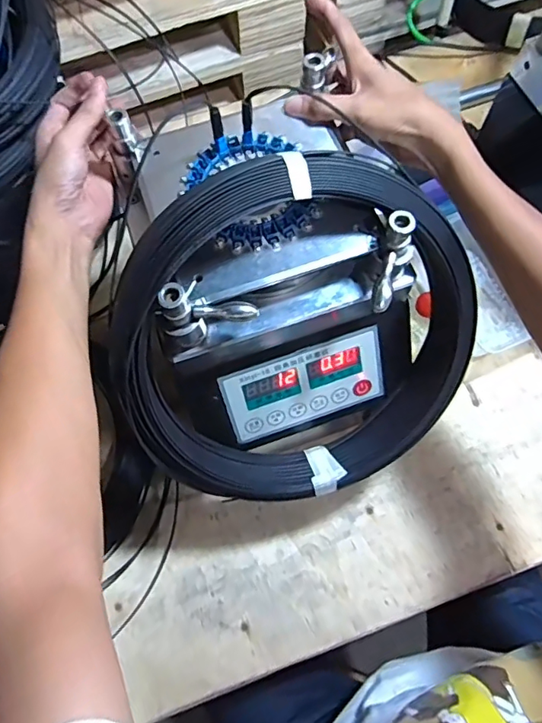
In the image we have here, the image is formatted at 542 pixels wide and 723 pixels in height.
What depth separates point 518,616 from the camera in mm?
618

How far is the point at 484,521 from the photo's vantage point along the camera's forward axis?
1.930 feet

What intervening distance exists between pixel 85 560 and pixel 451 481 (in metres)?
0.441

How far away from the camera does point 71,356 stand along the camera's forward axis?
36.0 centimetres

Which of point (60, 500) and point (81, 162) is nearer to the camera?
point (60, 500)

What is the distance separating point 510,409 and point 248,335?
15.01 inches

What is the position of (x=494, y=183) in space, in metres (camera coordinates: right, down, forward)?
(0.175, -0.139, 0.397)

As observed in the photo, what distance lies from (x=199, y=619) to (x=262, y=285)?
14.65 inches

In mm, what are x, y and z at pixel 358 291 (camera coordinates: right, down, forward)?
(72, -59, 422)

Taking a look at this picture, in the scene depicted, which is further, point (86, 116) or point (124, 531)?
point (124, 531)

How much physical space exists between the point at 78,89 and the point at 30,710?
45.2 centimetres

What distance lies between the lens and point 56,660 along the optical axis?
23.7 centimetres

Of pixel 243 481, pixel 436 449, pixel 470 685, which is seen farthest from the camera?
pixel 436 449

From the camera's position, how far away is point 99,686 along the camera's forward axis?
24.0 cm

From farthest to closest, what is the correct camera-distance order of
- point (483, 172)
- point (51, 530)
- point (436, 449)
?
point (436, 449)
point (483, 172)
point (51, 530)

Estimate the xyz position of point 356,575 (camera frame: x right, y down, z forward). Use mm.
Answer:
(91, 229, 571)

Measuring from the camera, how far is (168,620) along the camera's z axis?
1.810 feet

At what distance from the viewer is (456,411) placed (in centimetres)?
62.7

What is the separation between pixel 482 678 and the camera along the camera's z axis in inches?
14.36

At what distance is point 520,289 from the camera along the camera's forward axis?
1.315ft

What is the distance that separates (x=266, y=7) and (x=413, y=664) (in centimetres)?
93.3

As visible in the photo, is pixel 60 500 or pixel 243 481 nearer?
pixel 60 500

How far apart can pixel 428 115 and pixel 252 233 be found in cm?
17.4
